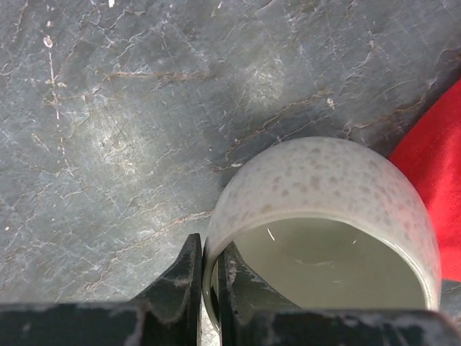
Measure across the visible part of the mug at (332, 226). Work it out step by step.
True span ≈ 8.4 cm
Opposite edges: (207, 237), (428, 218)
Apparent span = √((428 - 207)² + (237 - 218)²) = 222 px
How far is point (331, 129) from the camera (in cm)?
17.7
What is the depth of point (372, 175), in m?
0.12
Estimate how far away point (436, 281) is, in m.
0.11
